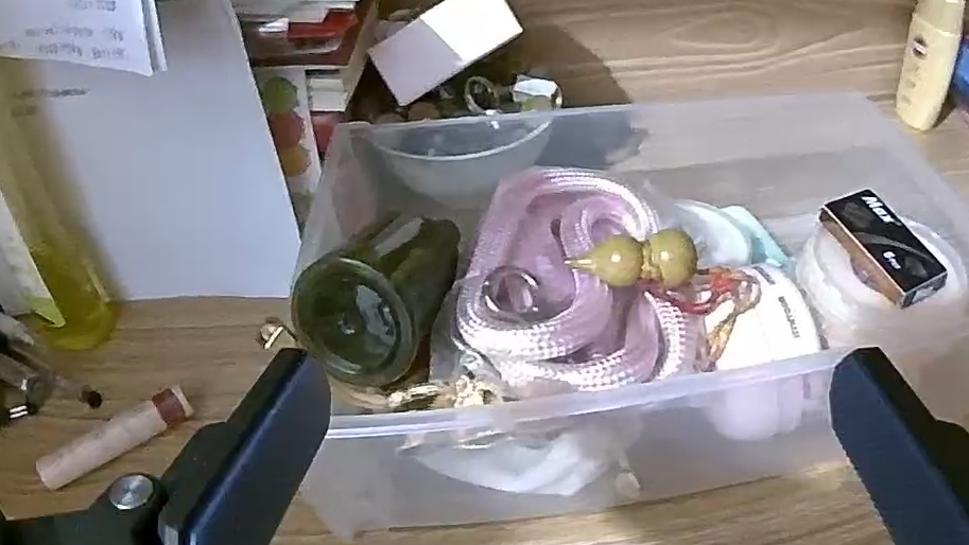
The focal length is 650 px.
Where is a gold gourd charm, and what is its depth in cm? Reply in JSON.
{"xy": [665, 258], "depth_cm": 20.3}
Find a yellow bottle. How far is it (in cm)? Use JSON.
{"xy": [52, 267], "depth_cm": 23.5}
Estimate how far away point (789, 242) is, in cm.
32.7
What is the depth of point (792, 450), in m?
0.203
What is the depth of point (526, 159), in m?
0.301
